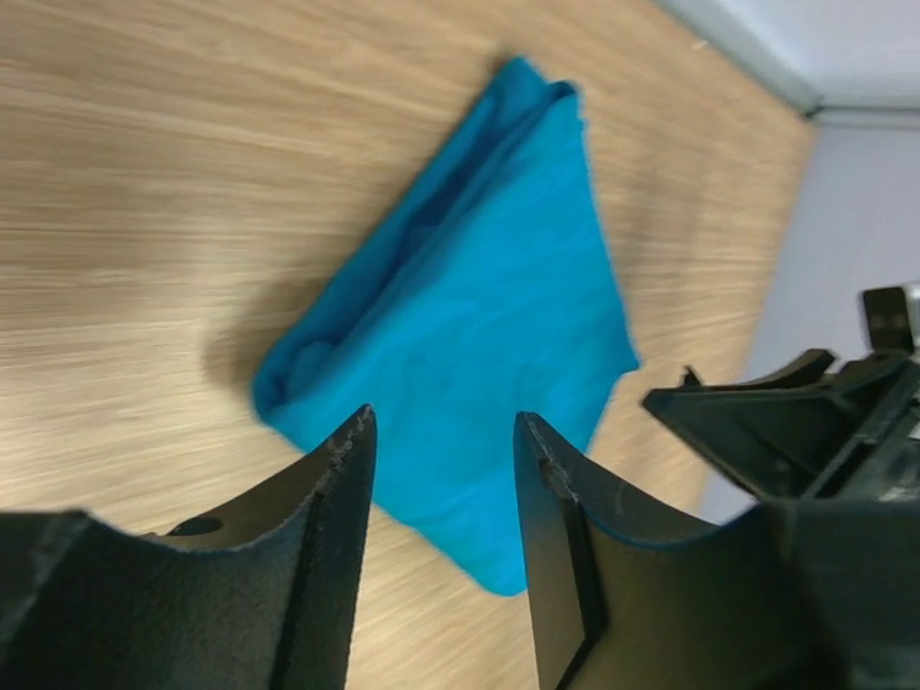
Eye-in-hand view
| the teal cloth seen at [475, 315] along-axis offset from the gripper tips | 9 cm. |
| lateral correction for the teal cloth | Right. |
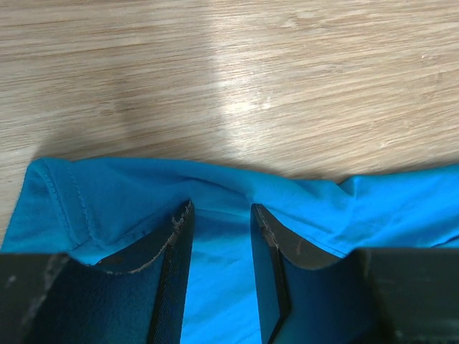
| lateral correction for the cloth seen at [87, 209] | Left. |
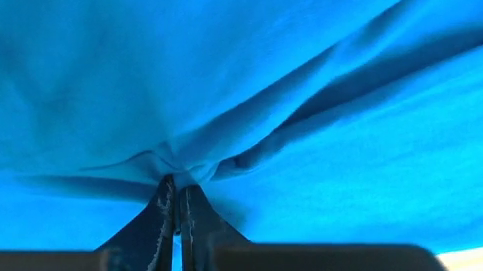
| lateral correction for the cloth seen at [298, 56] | Right. |
